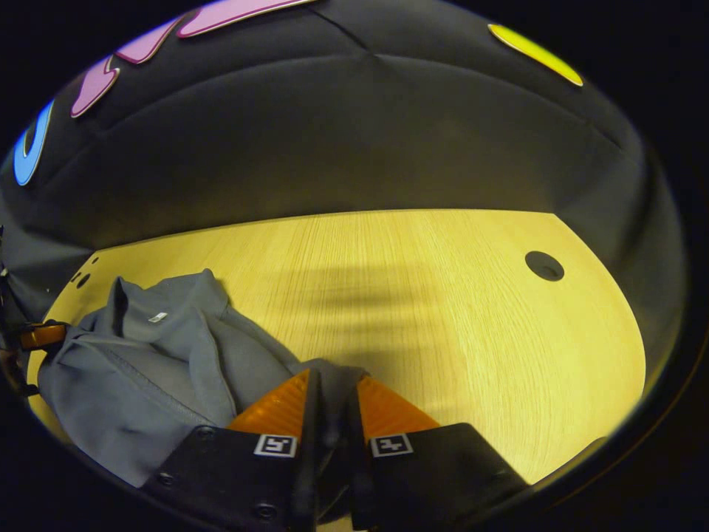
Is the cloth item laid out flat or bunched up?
It is bunched up and rumpled.
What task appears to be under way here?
A piece of clothing seems to be being handled, perhaps to straighten or fold it.
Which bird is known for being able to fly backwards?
The hummingbird
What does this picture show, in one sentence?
A gripper with orange and black fingers is at a grey garment on a light wooden table, with a dark fabric backdrop behind it.
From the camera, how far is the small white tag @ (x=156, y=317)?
I'd estimate 7.4 inches.
